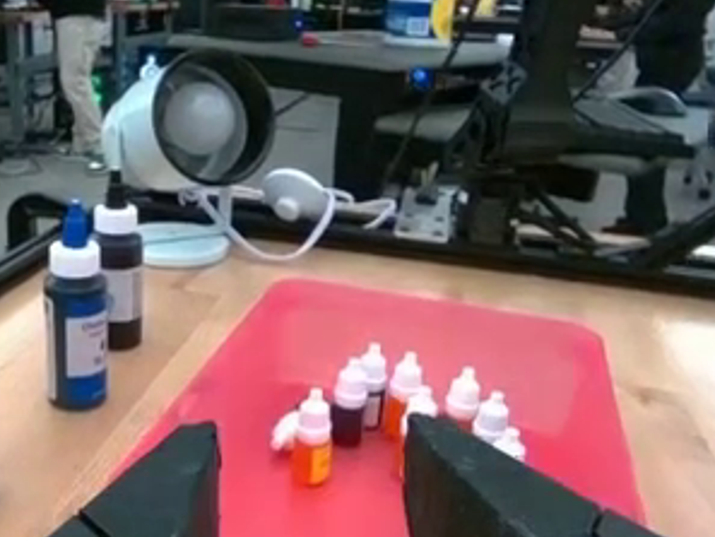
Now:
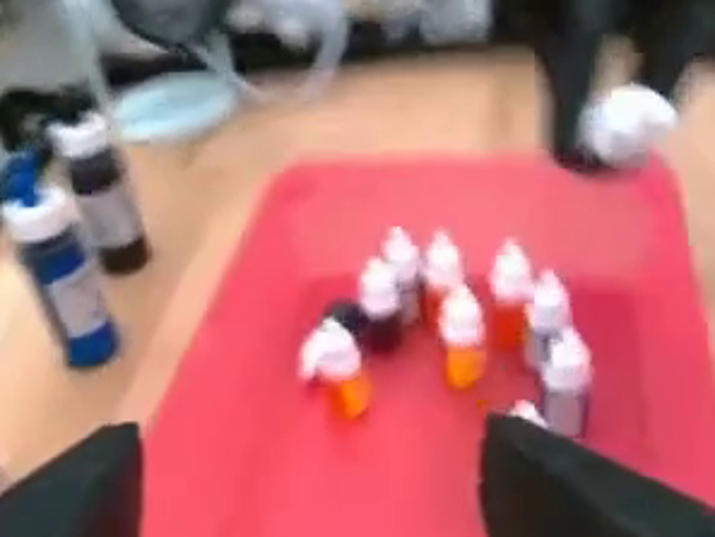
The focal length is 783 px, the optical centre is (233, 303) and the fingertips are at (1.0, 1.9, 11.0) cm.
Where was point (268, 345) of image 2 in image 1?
[245, 419]
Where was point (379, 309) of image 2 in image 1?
[350, 399]
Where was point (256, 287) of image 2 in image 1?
[241, 372]
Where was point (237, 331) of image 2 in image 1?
[219, 402]
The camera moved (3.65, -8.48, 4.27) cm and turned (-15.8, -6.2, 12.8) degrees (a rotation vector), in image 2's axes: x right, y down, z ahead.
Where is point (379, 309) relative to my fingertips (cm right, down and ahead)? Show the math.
In image 1: (350, 399)
Lens distortion: small
With the camera's turn undone = (350, 399) rotated by (15.8, 6.2, -12.8) degrees = (434, 144)
Parallax in y = 144 - 309 = -165 px
Pixels from centre = 144 - 303 = -159 px
Depth = (focal length * move down - pixels from centre * move ahead) / parallax = (783 * (-8.48) - (-159) * 4.27) / (-165) = (-6639.84 - (-678.93)) / (-165) = -5960.91 / (-165) = 36.1 cm
Right of the camera = (x - centre x) * depth / focal length = (379 - 233) * 36.1 / 783 = 6.7 cm
Down from the camera = (y - centre y) * depth / focal length = (309 - 303) * 36.1 / 783 = 0.3 cm
Offset = (right, down, depth) - fingertips = (6.7, 0.3, 36.1) - (1.0, 1.9, 11.0) = (5.7, -1.6, 25.1) cm
Between the fingers? no
